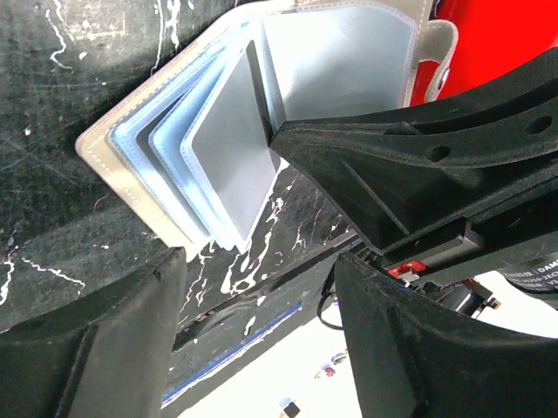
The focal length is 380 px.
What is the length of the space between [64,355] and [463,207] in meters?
0.142

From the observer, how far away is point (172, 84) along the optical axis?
134mm

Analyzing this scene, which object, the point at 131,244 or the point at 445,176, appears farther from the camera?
the point at 131,244

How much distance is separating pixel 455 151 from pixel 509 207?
29 millimetres

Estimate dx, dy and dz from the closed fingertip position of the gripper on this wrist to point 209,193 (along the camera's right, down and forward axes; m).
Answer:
(-0.021, -0.026, 0.011)

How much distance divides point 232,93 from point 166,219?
0.224 feet

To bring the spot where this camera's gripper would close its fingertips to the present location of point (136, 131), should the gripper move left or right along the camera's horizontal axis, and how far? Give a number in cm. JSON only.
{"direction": "left", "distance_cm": 4.1}

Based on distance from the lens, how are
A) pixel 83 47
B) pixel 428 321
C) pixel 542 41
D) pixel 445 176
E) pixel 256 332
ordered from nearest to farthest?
pixel 428 321, pixel 83 47, pixel 445 176, pixel 542 41, pixel 256 332

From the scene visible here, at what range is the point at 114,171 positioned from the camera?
142 mm

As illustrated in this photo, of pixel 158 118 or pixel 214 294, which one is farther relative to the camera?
pixel 214 294

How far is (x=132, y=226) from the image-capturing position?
17.0cm

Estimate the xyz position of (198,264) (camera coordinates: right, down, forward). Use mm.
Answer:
(-49, 34, 229)

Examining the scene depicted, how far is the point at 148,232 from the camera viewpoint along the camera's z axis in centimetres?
18.0

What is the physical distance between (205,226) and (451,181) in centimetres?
11.4

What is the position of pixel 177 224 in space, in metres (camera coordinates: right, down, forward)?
(-0.049, 0.007, 0.181)

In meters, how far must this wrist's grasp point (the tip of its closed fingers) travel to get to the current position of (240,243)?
0.052

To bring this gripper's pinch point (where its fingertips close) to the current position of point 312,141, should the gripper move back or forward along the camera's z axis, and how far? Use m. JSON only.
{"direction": "forward", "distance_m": 0.027}

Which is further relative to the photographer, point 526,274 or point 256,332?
point 256,332

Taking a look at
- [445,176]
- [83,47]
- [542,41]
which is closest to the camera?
[83,47]

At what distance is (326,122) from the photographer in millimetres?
179

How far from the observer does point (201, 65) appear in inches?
5.47

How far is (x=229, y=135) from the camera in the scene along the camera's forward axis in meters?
0.158

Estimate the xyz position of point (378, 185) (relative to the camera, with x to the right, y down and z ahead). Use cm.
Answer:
(4.6, -1.1, 17.8)

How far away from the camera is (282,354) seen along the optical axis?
1.656 feet

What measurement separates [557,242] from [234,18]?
0.463ft

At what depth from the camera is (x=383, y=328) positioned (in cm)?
9.2
